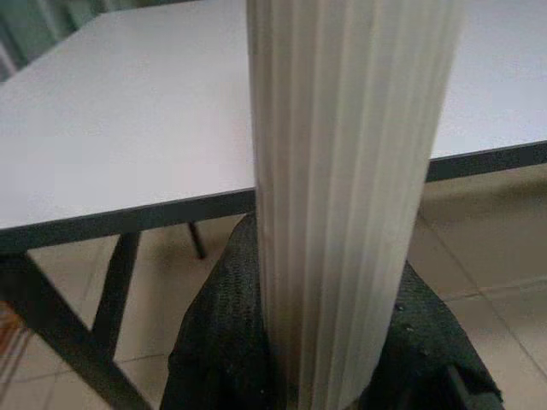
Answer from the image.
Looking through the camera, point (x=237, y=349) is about 0.056 m away.
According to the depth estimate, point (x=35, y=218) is 0.202 m from the camera.
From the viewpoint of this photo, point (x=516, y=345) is 0.820 m away.
